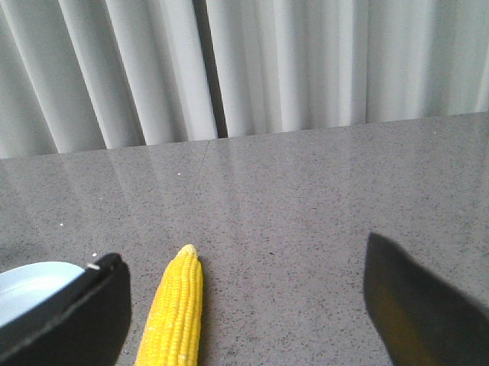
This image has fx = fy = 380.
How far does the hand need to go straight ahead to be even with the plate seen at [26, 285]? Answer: The plate seen at [26, 285] is 0.277 metres ahead.
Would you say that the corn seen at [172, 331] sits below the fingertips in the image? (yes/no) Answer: Yes.
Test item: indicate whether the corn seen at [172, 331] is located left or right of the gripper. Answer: The answer is left.
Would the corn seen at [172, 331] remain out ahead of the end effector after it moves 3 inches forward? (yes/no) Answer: Yes
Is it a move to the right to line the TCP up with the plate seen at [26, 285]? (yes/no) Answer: No
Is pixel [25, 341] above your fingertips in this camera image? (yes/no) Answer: No.
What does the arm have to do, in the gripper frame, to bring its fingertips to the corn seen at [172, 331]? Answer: Move 0.063 metres left, 0.166 metres down and 0.155 metres forward.
